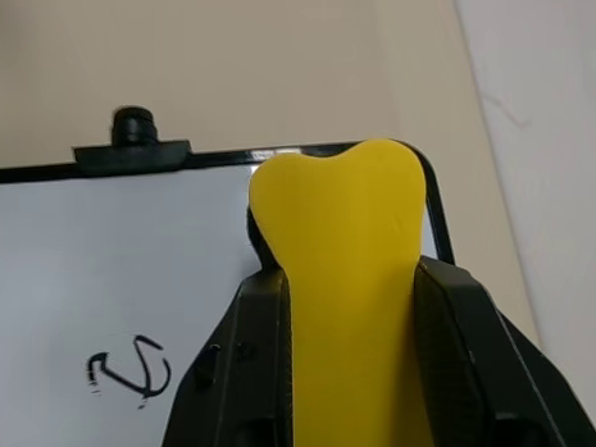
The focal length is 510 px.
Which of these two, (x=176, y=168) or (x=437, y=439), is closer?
(x=437, y=439)

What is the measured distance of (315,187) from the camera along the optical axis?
96 mm

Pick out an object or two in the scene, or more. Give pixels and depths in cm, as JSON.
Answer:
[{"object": "drawing", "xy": [130, 372], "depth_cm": 12.8}, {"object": "yellow eraser", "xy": [347, 311], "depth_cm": 9.3}]

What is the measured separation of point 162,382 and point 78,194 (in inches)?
2.23

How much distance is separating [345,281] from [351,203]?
1.5cm

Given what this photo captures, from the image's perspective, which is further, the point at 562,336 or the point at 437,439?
the point at 562,336

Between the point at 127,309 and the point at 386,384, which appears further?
the point at 127,309

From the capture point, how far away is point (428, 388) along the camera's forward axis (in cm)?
8.5

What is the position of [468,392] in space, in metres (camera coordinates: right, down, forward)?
(0.023, 0.022, 0.066)

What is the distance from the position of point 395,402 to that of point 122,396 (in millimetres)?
72

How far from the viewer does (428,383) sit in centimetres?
8.5

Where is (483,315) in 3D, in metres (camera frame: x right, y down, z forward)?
(0.027, 0.013, 0.073)

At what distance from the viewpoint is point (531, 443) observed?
2.40 inches

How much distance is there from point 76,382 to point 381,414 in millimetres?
79

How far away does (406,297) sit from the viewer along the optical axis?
0.10 m

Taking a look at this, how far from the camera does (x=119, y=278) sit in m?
0.13

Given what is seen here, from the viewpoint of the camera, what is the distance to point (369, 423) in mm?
90

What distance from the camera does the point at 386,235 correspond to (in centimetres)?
9.6
